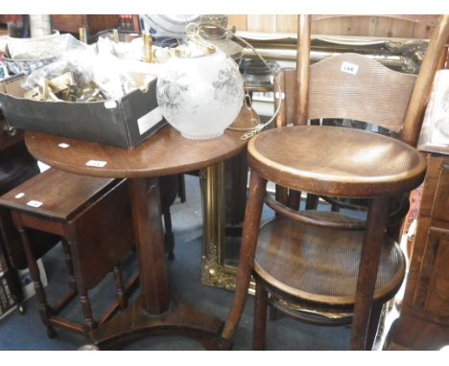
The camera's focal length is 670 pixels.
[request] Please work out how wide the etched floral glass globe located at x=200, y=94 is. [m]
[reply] 0.2 meters
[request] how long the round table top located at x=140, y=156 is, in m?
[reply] 0.5 meters
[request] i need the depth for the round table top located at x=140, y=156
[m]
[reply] 1.6 meters
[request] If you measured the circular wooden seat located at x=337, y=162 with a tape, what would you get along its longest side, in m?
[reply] 0.4 meters
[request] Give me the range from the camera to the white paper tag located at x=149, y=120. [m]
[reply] 1.7 meters
